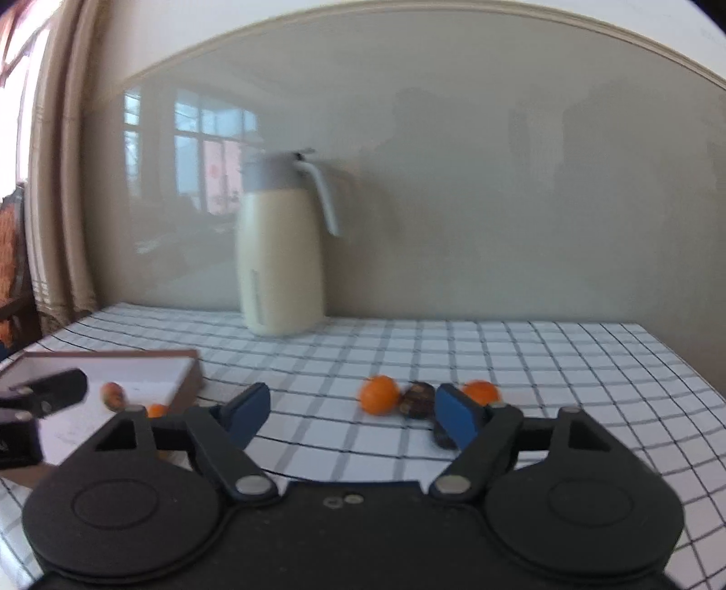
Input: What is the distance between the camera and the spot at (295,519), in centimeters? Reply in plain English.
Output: The z-distance from the camera to the spot at (295,519) is 4.8cm.
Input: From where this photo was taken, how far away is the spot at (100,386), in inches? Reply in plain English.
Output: Along the camera's viewing axis, the spot at (100,386) is 13.5in out.
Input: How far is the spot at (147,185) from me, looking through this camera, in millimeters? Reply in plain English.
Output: From the lens, the spot at (147,185) is about 610mm away.
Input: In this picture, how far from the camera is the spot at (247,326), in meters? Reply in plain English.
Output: The estimated depth of the spot at (247,326) from the camera is 0.543m.
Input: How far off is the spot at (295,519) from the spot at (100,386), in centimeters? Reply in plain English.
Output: The estimated distance from the spot at (295,519) to the spot at (100,386) is 44.7cm.
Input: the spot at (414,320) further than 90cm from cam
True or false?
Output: False.
